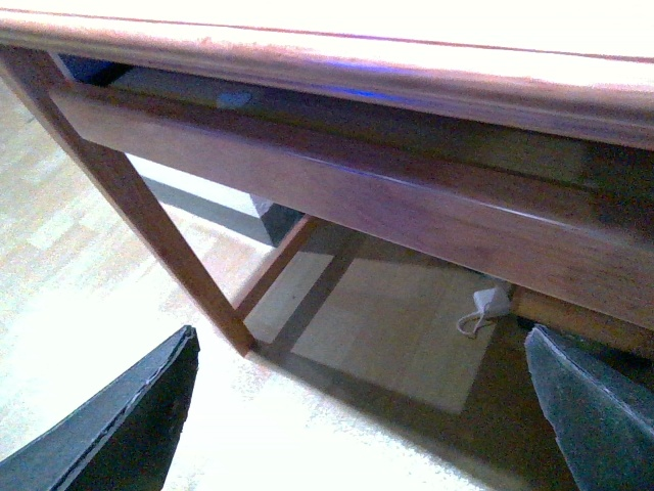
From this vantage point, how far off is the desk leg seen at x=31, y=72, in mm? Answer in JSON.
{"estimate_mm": 365}
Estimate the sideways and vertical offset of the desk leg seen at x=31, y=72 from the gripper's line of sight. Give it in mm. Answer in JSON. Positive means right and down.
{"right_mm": -277, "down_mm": -27}
